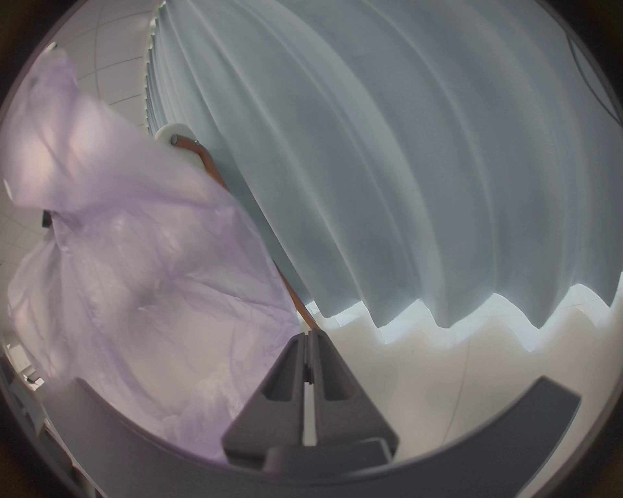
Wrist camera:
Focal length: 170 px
Q: How far away does the point at (353, 136) sit from the point where this was shot?
A: about 27.4 cm
Q: Estimate how far from the lens the point at (432, 244) is.
A: about 22.1 cm
Q: Which is at less depth: the point at (375, 272) or the point at (422, 214)?
A: the point at (422, 214)
Q: Check whether the distance from the camera to the point at (294, 154) is below 70 cm. (yes/no)
A: yes
Q: Could you estimate how far the point at (351, 205) is from the camera?
A: about 31.5 cm
Q: Distance, the point at (353, 136) to the point at (351, 205)?
A: about 13.4 cm
